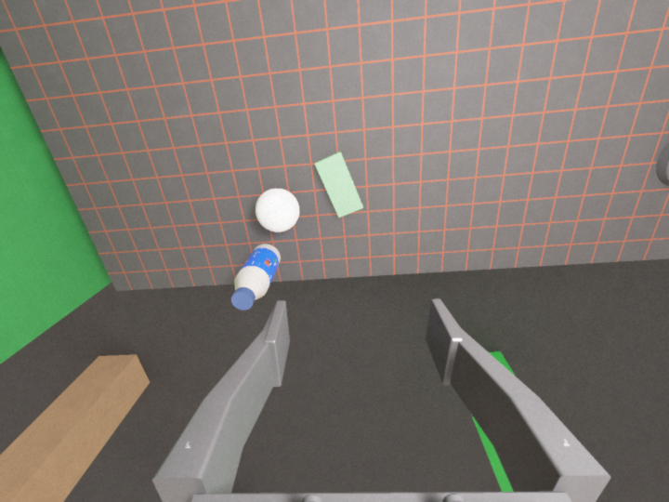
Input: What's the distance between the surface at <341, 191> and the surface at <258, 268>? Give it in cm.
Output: 17.4 centimeters
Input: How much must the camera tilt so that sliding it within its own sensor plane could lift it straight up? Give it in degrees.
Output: 64 degrees
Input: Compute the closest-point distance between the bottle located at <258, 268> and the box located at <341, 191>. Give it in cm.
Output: 12.7 centimeters
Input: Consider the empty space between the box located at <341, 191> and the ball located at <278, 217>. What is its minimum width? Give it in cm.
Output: 4.9 centimeters
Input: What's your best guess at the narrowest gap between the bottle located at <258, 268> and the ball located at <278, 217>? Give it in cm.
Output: 4.6 centimeters
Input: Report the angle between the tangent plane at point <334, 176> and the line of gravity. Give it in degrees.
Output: 90 degrees
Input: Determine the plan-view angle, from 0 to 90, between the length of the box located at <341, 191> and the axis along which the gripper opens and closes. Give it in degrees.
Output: 67 degrees
